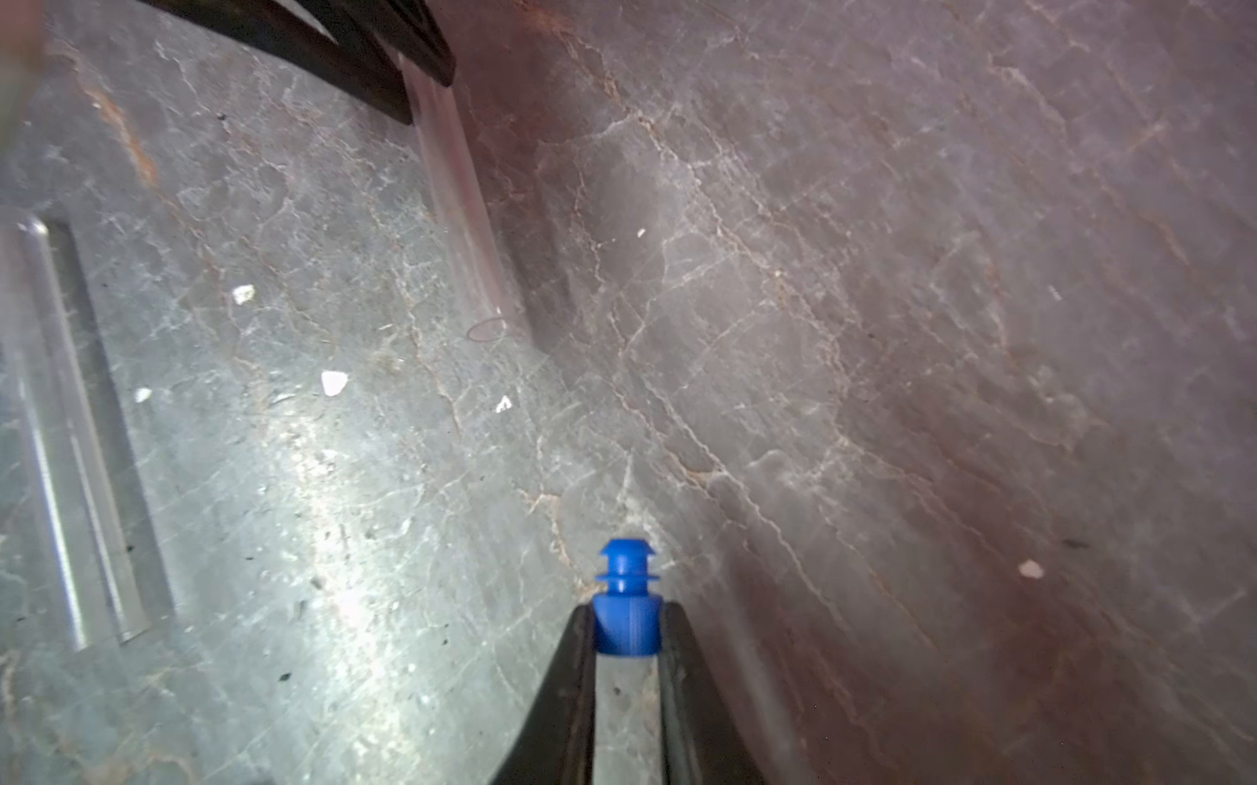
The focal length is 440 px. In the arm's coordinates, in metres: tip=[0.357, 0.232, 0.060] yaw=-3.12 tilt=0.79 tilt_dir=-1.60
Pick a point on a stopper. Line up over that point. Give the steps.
Stopper: pixel (625, 590)
Going straight down, the gripper lands at: (624, 637)
Error right in the picture: about 0.000 m
Error up in the picture: about 0.009 m
Picture right, in the arm's axes = (cos(yaw), sin(yaw)) = (cos(-3.12), sin(-3.12)) = (-1.000, -0.022)
Picture up, in the arm's axes = (-sin(yaw), cos(yaw)) = (0.022, -1.000)
Move = error right * picture right + error up * picture up = 0.000 * (-1.000, -0.022) + 0.009 * (0.022, -1.000) = (0.000, -0.009) m
New position = tip + move = (0.357, 0.232) + (0.000, -0.009) = (0.357, 0.223) m
Length of the move = sqrt(0.000^2 + (-0.009)^2) = 0.009 m
Lined up before the move (within 0.02 m)? 0.009 < 0.02, so yes
